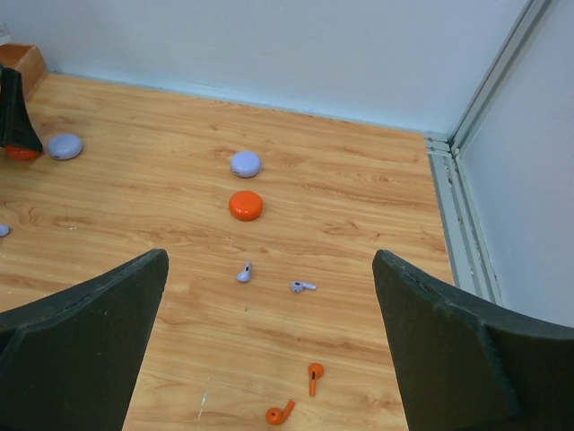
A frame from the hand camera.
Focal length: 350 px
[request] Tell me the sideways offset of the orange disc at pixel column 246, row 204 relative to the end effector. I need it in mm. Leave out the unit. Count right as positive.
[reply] -48
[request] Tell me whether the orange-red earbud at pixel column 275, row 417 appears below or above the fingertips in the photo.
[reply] below
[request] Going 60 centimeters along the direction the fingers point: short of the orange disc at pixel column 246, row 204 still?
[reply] no
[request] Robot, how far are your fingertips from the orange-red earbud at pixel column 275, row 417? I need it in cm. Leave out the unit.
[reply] 26.4
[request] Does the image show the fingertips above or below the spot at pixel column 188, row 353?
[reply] above
